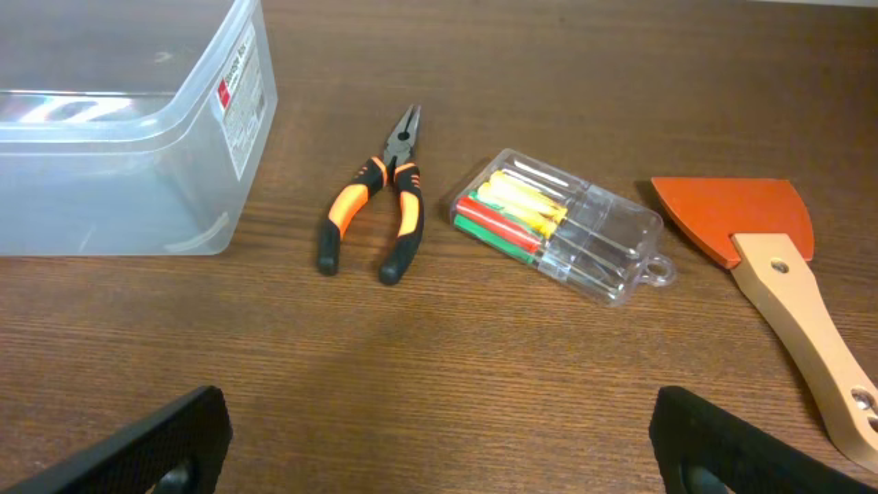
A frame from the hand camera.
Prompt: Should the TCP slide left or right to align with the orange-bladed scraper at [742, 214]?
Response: right

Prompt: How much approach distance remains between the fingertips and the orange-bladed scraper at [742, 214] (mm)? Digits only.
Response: 197

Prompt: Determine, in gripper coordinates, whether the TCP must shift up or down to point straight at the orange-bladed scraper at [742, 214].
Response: down

